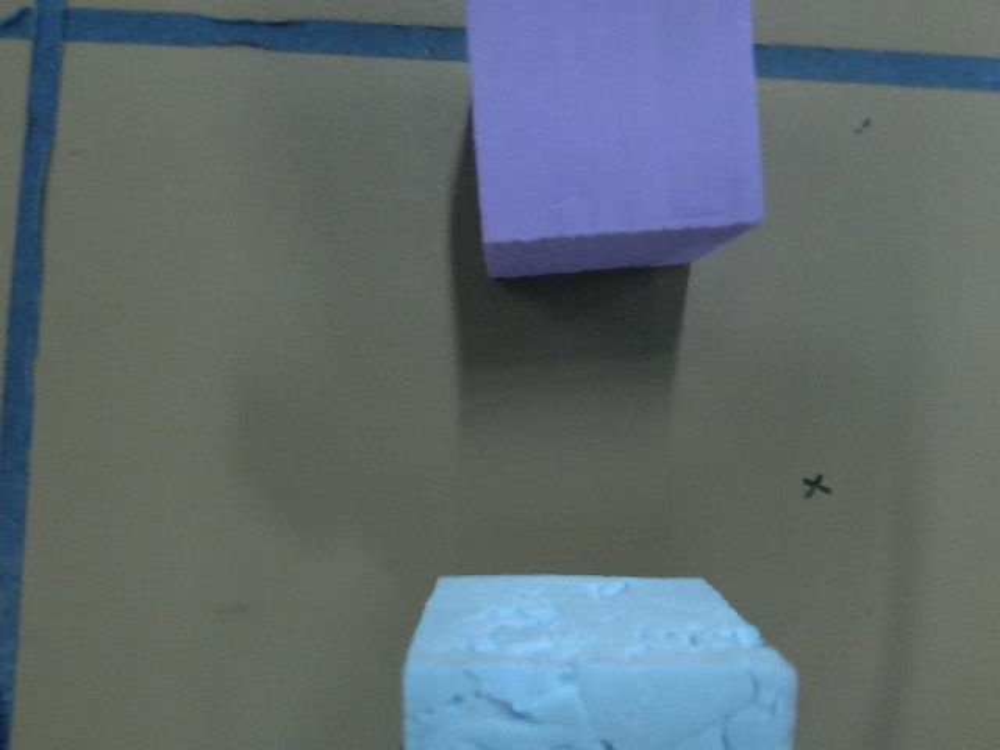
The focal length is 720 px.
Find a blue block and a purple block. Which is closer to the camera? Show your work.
Blue block: pixel (599, 664), depth ~ 11.1 cm
Purple block: pixel (614, 124), depth ~ 15.1 cm
Compare the depths: 11.1 < 15.1
Closer to the camera: blue block
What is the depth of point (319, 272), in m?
0.211
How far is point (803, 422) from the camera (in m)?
0.212
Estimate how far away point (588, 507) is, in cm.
21.2
